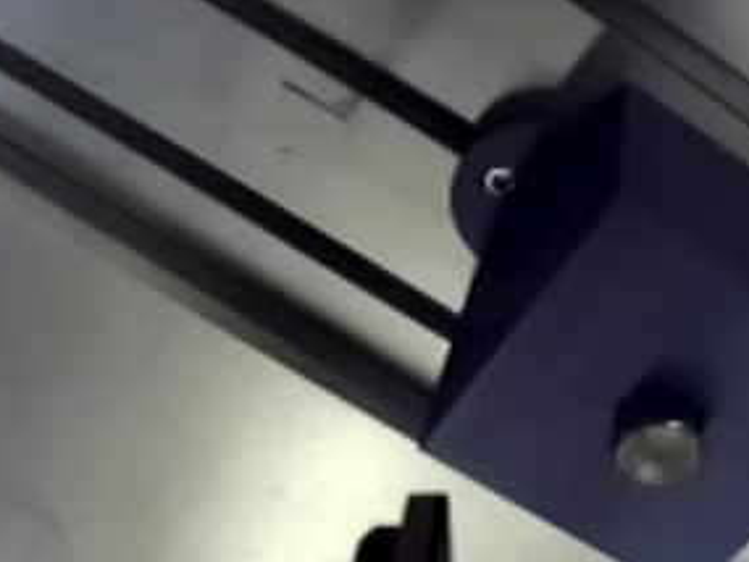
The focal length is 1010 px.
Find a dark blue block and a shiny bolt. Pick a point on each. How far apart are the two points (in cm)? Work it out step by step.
Dark blue block: pixel (663, 282), depth ~ 18.7 cm
Shiny bolt: pixel (658, 453), depth ~ 19.9 cm
Difference in the image plane ~ 3.3 cm
Depth difference = 19.9 - 18.7 = 1.2 cm
Distance = sqrt(difference in the image plane**2 + depth difference**2) = sqrt(3.3**2 + 1.2**2) = 3.5 cm
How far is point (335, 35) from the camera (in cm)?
23.5
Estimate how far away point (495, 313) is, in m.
0.216
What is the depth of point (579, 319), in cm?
19.3
